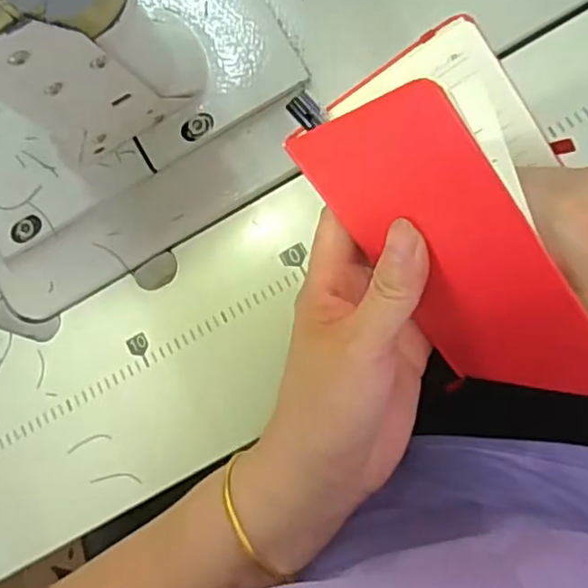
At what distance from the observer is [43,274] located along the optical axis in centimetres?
35.7

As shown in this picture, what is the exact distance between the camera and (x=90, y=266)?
357mm

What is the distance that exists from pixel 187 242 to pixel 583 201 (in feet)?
0.69

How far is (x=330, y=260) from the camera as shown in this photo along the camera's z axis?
0.29 meters

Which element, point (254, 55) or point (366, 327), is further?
point (254, 55)

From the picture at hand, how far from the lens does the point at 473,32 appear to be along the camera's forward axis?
0.26 metres

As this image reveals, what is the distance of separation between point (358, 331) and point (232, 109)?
15.6 centimetres

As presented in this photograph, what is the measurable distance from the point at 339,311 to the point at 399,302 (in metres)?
0.03

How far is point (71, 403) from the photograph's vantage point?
35.4 cm

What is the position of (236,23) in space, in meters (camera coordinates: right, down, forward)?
(-0.032, -0.151, 0.343)

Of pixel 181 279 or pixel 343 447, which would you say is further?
pixel 181 279

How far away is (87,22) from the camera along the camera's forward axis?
0.22m

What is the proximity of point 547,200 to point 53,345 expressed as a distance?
0.27 metres

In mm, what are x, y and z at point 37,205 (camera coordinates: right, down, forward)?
(-144, -50, 347)

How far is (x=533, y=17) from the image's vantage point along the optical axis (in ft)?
1.12

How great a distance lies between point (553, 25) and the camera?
13.46 inches

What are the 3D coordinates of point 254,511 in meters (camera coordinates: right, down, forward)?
(-0.017, 0.091, 0.278)

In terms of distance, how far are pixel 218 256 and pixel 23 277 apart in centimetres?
11.3

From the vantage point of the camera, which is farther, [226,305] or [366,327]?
[226,305]

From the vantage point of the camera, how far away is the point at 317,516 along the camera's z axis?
28.0 centimetres

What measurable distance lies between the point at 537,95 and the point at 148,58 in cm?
20.3
